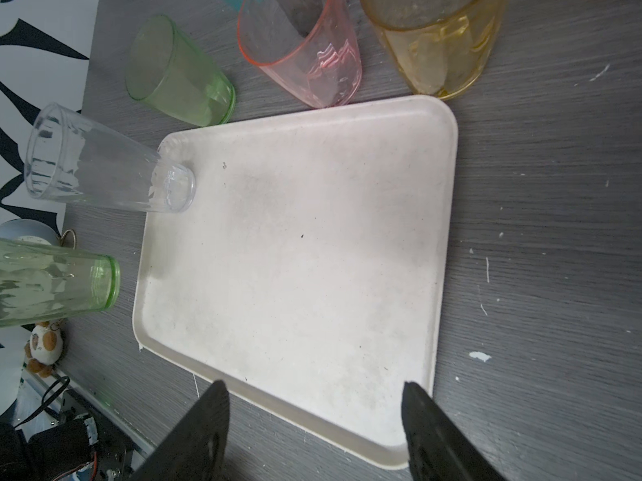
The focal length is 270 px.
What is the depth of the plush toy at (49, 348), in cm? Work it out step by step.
Real size ≈ 5.9 cm
Edge pixels: (29, 339), (61, 353)
Size in the image = √((61 − 29)² + (353 − 339)²) = 35 px
Depth = focal length × real size / size in the image = 270 × 5.9 / 35 = 45.5 cm
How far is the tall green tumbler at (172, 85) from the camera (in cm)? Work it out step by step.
Real size ≈ 7.5 cm
Edge pixels: (152, 106), (204, 53)
Size in the image = √((204 − 152)² + (106 − 53)²) = 74 px
Depth = focal length × real size / size in the image = 270 × 7.5 / 74 = 27.4 cm
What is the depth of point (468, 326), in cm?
19.8
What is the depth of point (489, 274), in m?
0.20
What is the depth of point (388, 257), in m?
0.23
